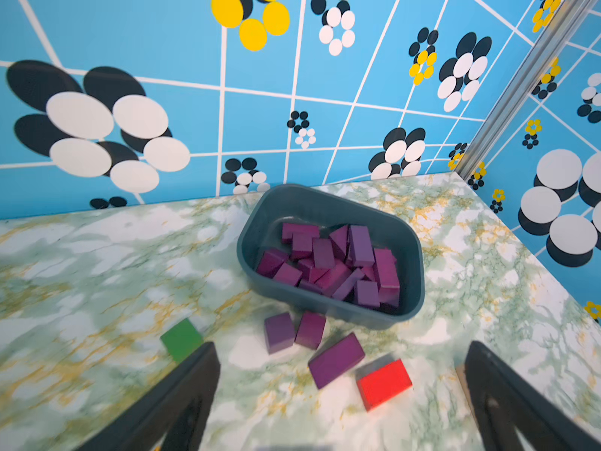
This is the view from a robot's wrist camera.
How far does the hand have to reach forward to get level with the purple brick seen at (343, 356), in m? Reply in plain English.
0.133 m or so.
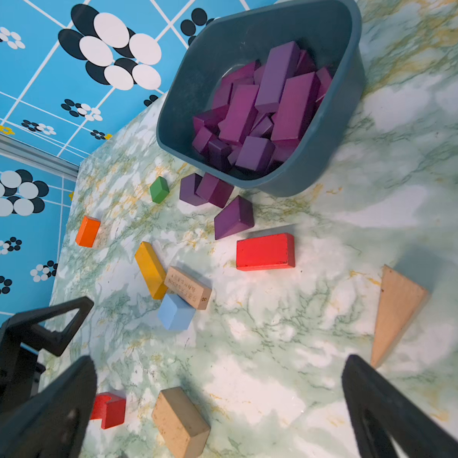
How far does the hand have to reach forward to get level with the small purple cube seen at (214, 189), in m? Reply in plain English.
0.225 m or so.
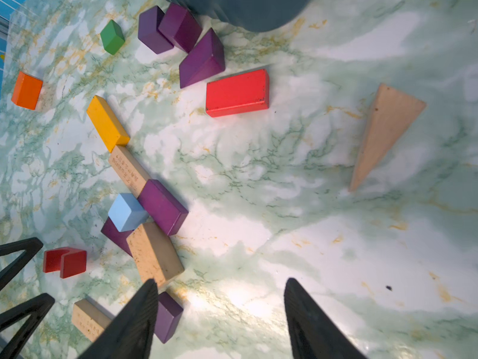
How far does the hand have to reach forward to get level with the red block seen at (239, 94), in m? Reply in plain English.
0.133 m or so.
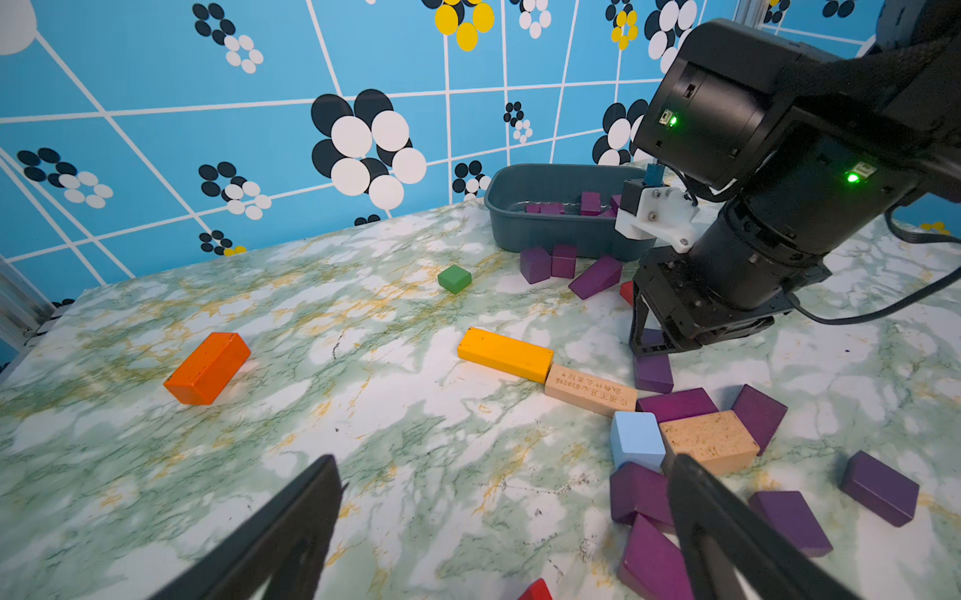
How far does the hand have to reach forward to get level with the yellow bar seen at (522, 359), in m? Reply in plain English.
0.192 m or so.
